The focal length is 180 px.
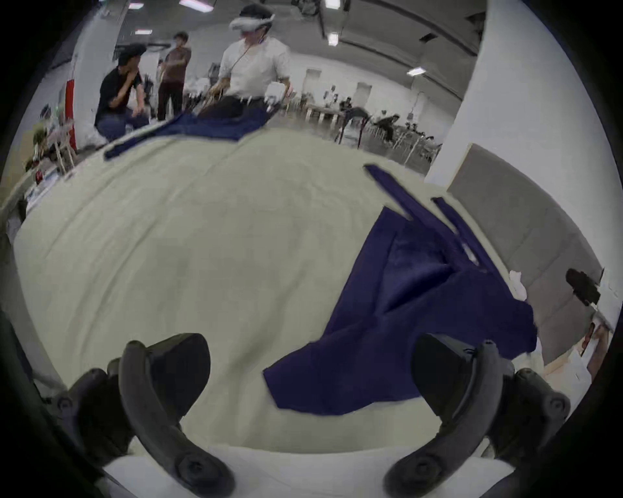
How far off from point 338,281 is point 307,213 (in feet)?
0.489

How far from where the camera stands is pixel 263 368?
0.497ft

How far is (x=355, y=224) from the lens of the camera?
35.7 cm

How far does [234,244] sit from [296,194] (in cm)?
18.6

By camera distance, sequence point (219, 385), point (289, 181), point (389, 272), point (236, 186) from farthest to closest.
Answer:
1. point (289, 181)
2. point (236, 186)
3. point (389, 272)
4. point (219, 385)

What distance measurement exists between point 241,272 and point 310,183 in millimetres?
292

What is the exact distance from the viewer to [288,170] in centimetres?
45.0

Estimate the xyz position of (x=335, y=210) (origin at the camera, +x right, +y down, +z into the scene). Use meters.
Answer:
(0.048, -0.081, 0.373)

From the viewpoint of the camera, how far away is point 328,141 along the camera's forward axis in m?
0.840

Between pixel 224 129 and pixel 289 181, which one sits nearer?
pixel 289 181

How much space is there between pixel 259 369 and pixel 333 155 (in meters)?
0.722

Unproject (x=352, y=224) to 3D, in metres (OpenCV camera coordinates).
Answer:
(0.081, -0.050, 0.356)

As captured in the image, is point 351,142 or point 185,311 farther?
point 351,142

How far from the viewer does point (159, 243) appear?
204 mm

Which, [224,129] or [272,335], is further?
[224,129]

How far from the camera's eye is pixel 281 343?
173mm

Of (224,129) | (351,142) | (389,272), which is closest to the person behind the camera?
(389,272)

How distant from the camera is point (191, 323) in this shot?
156 mm

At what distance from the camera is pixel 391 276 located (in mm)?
274

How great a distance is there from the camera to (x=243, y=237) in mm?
255

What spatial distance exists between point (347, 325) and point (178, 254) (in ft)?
0.768

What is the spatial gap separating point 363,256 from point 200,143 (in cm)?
60.4

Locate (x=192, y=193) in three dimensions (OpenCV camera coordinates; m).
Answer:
(-0.227, -0.108, 0.295)
